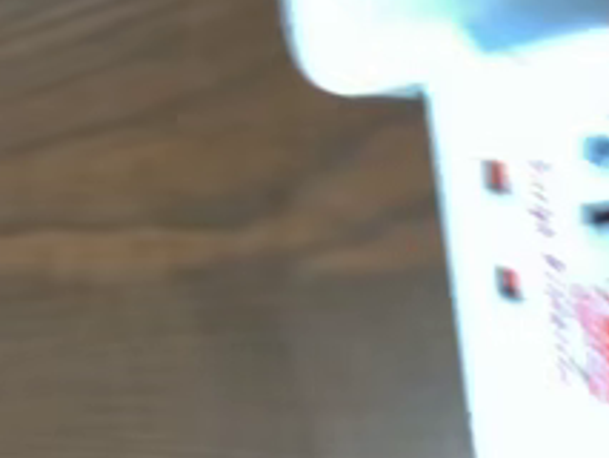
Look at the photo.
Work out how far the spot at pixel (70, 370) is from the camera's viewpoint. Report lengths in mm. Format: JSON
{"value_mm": 310}

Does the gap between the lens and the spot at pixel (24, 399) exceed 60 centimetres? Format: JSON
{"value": false}

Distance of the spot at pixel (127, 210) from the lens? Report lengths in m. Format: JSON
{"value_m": 0.290}

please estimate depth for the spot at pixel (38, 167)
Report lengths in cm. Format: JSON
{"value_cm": 31.1}

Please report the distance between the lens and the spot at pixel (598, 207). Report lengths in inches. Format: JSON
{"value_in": 7.1}

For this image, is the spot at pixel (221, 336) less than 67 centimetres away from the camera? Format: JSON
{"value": true}

